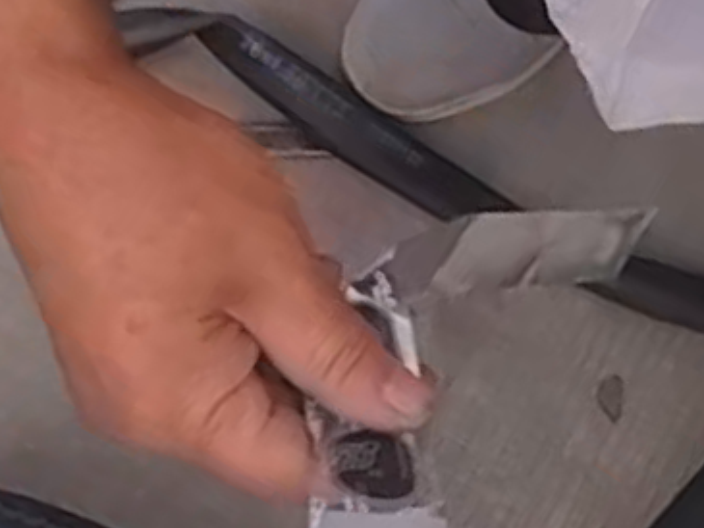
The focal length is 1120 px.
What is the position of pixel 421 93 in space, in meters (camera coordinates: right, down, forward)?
(0.035, -0.083, 0.553)

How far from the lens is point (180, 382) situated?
25.4 cm

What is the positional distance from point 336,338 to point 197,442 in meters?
0.042

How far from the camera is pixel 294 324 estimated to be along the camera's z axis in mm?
268

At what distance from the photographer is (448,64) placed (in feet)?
1.795

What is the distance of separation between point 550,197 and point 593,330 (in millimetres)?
70

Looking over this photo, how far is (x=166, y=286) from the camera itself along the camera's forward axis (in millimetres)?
253

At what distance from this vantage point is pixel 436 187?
0.548 m

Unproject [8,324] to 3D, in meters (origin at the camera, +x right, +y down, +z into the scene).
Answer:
(-0.163, 0.030, 0.547)

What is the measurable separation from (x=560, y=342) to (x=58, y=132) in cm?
33.0

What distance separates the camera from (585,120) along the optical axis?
54.9 centimetres

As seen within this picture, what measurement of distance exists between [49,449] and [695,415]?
0.982 ft

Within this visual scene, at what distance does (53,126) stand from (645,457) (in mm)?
343

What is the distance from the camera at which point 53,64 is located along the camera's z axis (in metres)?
0.259

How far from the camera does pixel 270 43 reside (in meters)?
0.557

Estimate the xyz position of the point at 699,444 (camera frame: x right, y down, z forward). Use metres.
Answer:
(0.161, 0.083, 0.504)

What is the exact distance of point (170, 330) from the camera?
0.253 m

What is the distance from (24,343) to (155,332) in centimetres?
31.1
